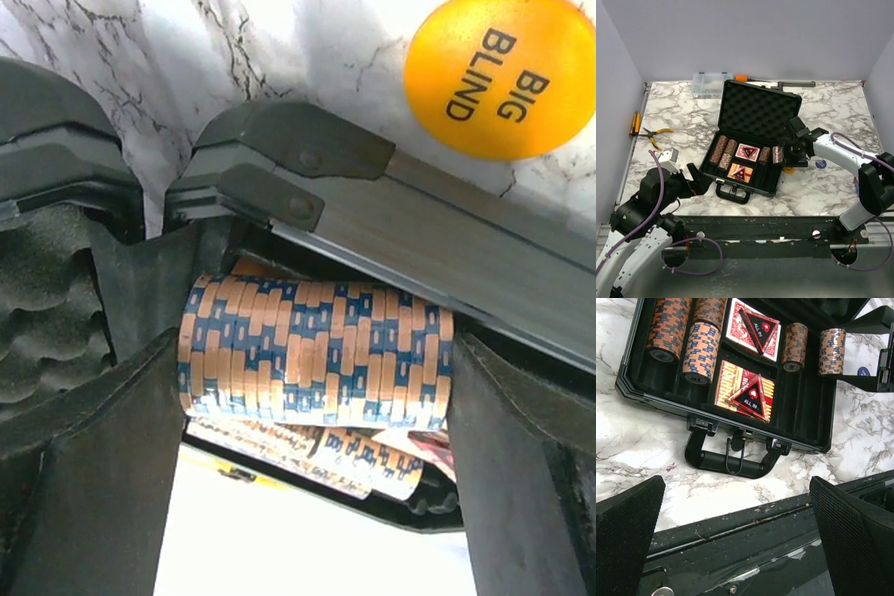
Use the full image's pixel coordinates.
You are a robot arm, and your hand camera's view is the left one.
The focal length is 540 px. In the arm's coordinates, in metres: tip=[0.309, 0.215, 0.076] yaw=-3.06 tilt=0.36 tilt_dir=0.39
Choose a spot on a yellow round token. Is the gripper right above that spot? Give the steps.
Yellow round token: at (504, 71)
Spot straight below the gripper: (321, 340)
Offset right in the picture ≈ 0.029 m
Offset up in the picture ≈ 0.053 m
Picture right, in the arm's axes = (cos(yaw), sin(yaw)) = (cos(-3.06), sin(-3.06)) = (-0.997, -0.082)
Picture up, in the arm's axes = (-sin(yaw), cos(yaw)) = (0.082, -0.997)
Move = offset right × picture right + offset up × picture up = 0.029 × (-0.997, -0.082) + 0.053 × (0.082, -0.997) = (-0.025, -0.055) m
New position = tip + move = (0.309, 0.215) + (-0.025, -0.055) = (0.284, 0.160) m
Length of the move = √((-0.025)² + (-0.055)²) = 0.060 m
Lined up (within 0.02 m)? 0.060 ≥ 0.02, so no
